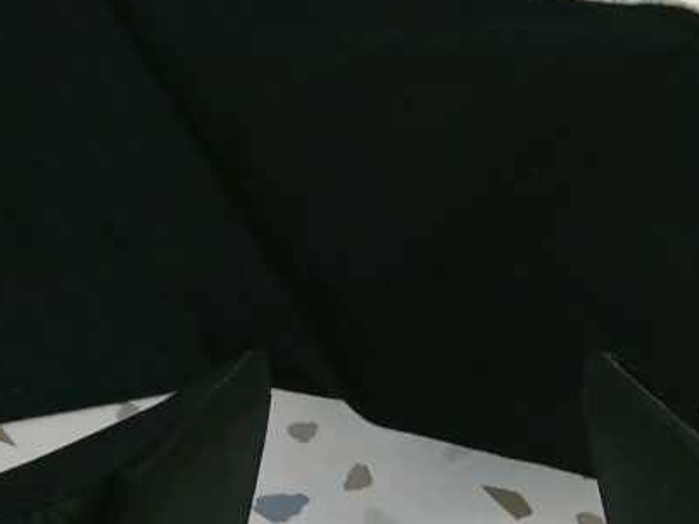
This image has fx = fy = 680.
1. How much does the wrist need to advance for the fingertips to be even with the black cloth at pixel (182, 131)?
80 mm
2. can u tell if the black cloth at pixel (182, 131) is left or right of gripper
Left
